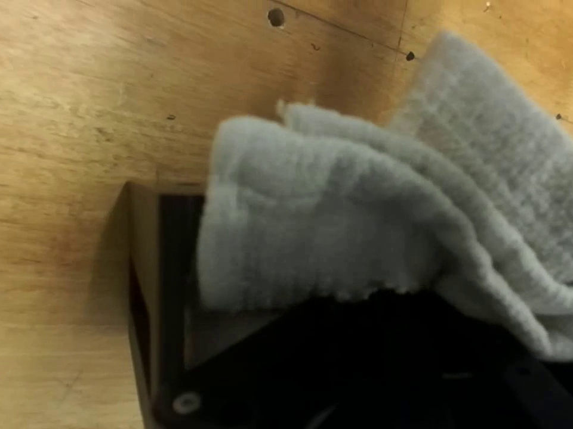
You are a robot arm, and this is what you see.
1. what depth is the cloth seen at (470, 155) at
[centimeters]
9.6
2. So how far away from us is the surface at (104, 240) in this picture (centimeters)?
21.7
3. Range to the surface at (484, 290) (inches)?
3.8
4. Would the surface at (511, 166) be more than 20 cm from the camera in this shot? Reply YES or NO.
NO
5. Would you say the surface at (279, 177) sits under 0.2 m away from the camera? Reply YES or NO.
YES
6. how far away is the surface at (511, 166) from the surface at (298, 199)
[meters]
0.048
